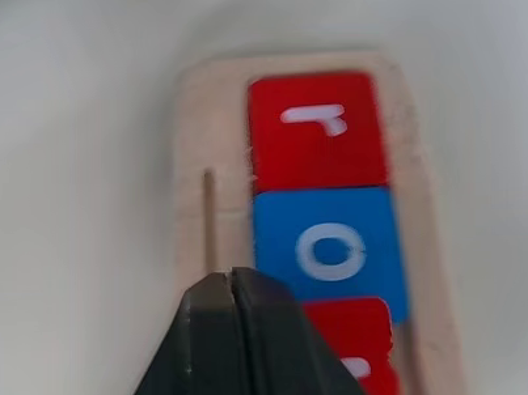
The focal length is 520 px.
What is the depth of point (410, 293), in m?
0.112
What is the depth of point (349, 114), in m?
0.121
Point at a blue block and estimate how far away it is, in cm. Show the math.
Location: (329, 242)
Edges: (255, 259), (399, 254)
Size in the image = √((399 - 255)² + (259 - 254)²) = 144 px
True size ≈ 3.1 cm
Distance = focal length · true size / size in the image = 520 · 3.1 / 144 = 11.2 cm
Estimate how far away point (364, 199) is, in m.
0.114
